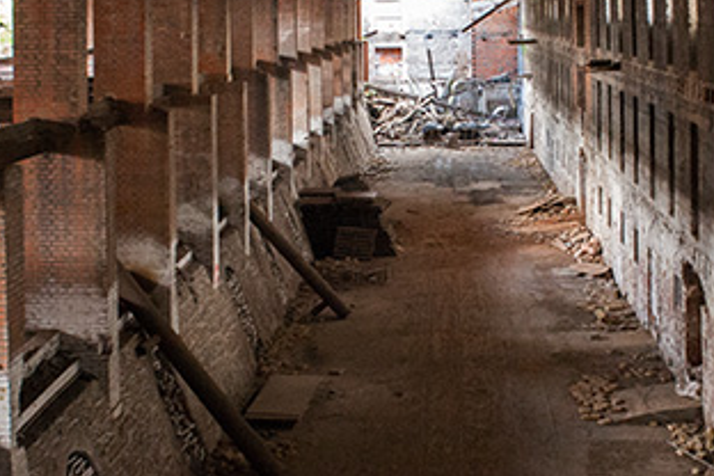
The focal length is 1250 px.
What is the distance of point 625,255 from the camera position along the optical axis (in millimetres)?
23267

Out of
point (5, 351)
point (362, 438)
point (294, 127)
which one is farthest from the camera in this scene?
point (294, 127)

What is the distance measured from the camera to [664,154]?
757 inches

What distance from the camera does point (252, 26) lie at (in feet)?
75.0

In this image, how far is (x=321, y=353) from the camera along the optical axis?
21.0 metres

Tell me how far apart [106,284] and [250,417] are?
4.61m

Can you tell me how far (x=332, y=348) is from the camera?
21.2 m

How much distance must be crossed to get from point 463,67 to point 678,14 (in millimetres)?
40456

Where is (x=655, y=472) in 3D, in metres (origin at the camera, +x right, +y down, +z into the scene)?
(3.70, 2.91, 15.31)

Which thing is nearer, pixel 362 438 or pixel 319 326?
pixel 362 438

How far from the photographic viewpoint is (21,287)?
11.3 meters

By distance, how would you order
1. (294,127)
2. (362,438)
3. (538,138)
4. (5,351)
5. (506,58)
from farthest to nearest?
(506,58) → (538,138) → (294,127) → (362,438) → (5,351)

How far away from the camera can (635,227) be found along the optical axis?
2219cm

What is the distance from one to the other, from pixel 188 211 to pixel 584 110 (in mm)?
14582

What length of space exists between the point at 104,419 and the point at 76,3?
14.0ft

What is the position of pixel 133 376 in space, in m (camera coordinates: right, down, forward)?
(-2.52, 1.57, 14.44)

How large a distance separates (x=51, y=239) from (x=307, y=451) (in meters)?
4.72

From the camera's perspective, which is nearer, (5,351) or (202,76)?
(5,351)

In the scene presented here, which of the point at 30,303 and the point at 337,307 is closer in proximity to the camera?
the point at 30,303

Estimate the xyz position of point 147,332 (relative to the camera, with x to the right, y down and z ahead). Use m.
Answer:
(-2.45, 1.12, 14.97)

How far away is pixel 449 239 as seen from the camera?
30.4 meters

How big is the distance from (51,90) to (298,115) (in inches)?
668

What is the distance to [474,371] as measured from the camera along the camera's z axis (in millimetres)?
19502
